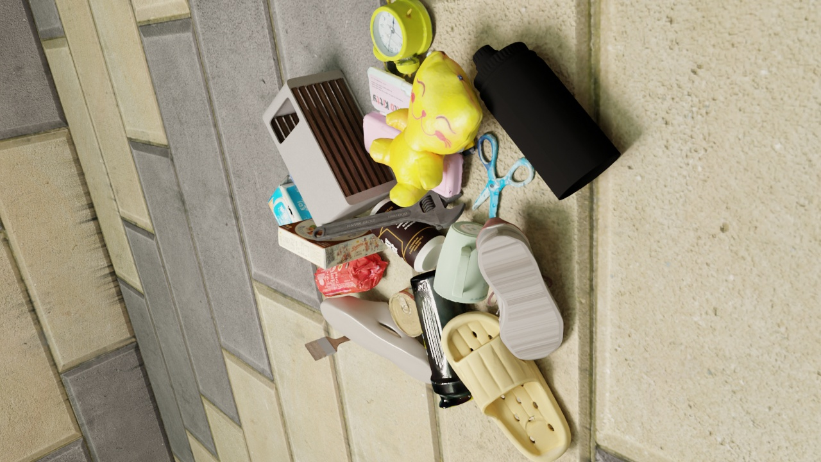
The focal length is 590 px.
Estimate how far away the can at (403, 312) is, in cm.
105.0
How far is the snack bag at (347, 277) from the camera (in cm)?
113.3
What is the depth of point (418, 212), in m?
0.931
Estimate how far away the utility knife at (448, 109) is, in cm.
84.5
